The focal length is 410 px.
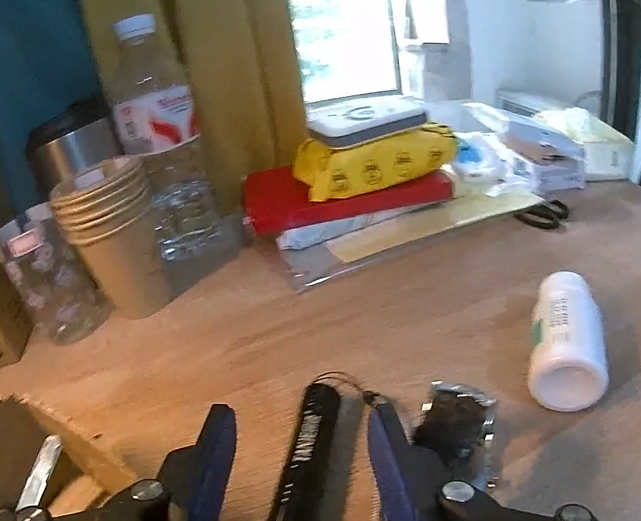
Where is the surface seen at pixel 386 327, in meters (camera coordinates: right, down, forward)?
(0.042, 0.042, 0.253)

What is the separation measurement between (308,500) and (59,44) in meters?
0.393

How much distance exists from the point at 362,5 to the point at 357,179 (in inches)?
78.64

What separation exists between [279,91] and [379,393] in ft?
0.976

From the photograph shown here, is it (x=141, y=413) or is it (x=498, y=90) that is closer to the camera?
(x=141, y=413)

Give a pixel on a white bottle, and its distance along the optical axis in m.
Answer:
(567, 345), 0.164 m

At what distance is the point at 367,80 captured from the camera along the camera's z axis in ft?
6.785

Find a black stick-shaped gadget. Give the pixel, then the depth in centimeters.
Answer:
(307, 470), 15.9 centimeters

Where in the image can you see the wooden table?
[636,502]

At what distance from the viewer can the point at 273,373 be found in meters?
0.233

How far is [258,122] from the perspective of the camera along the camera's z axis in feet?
1.267

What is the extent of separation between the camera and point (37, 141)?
0.897 ft

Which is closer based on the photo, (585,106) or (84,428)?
(84,428)

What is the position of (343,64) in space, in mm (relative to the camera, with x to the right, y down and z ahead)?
(132, -1063, 2020)

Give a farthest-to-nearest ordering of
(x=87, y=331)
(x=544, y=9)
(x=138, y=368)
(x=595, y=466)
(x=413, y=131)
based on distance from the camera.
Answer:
(x=544, y=9) → (x=413, y=131) → (x=87, y=331) → (x=138, y=368) → (x=595, y=466)

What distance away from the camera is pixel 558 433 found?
0.545 feet

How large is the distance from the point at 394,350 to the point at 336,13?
6.898ft

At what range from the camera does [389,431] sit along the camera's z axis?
0.098 metres

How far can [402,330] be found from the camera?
248mm

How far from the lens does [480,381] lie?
0.205 m
